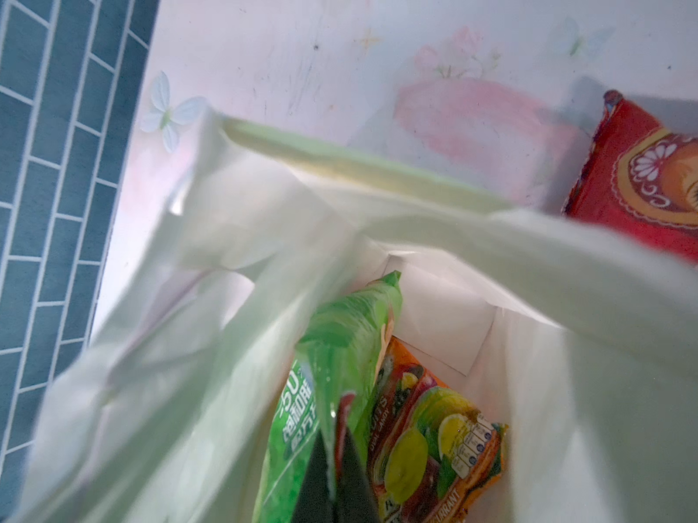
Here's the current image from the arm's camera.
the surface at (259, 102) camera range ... 36.8 cm
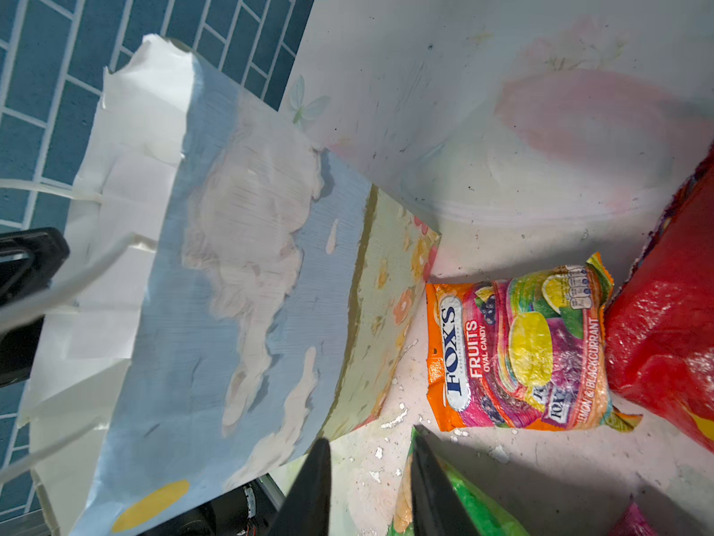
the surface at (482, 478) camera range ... 27.1 cm
